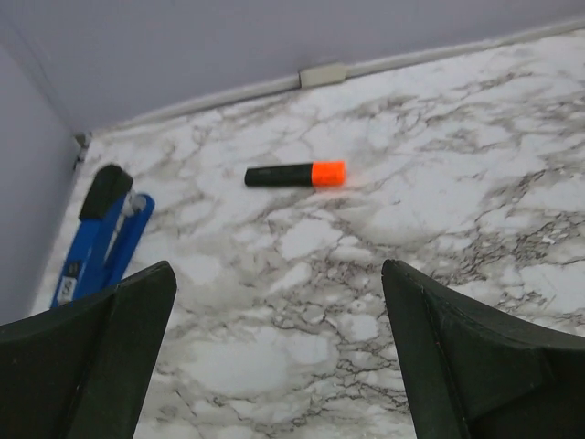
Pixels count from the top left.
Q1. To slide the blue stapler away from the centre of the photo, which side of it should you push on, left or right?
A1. Right.

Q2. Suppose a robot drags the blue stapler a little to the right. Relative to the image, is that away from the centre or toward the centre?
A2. Toward the centre.

